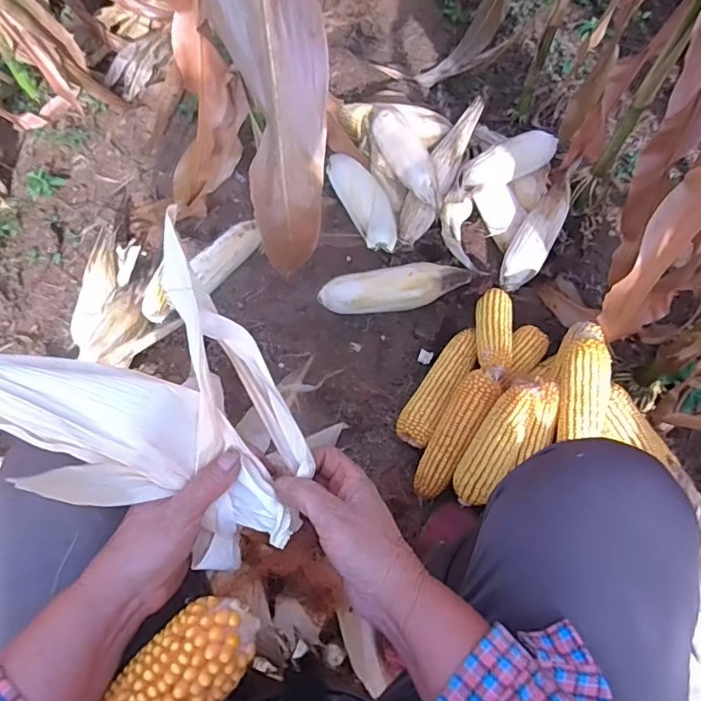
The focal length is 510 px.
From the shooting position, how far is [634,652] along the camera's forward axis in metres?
0.342

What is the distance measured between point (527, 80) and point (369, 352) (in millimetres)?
773

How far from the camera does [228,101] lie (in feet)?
2.889

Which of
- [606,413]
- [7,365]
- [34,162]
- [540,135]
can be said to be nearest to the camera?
[7,365]

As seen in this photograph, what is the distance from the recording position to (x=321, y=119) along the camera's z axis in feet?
1.575

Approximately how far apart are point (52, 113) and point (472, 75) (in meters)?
1.073

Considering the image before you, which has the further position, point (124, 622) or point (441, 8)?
point (441, 8)

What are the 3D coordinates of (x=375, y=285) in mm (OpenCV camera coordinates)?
(43, -110, 878)

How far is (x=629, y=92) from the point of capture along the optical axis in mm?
831

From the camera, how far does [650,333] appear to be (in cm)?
90.7

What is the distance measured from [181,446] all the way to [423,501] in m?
0.536

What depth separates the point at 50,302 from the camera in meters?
1.109

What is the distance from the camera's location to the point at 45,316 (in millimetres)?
1093

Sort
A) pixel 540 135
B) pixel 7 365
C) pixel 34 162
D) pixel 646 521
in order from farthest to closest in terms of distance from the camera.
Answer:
pixel 34 162, pixel 540 135, pixel 646 521, pixel 7 365

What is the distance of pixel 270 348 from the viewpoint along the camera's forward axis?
930 millimetres

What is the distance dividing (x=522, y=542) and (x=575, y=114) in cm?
86.8

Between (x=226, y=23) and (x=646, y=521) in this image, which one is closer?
(x=646, y=521)

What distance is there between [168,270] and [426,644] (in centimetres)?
29.9

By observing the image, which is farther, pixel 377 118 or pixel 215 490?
pixel 377 118

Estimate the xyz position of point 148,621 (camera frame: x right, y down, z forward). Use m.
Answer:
(-0.143, 0.191, 0.362)

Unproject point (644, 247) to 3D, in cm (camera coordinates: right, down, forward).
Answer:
(36.5, -12.8, 63.6)

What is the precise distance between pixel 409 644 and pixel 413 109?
1007 millimetres

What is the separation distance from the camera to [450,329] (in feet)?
3.049
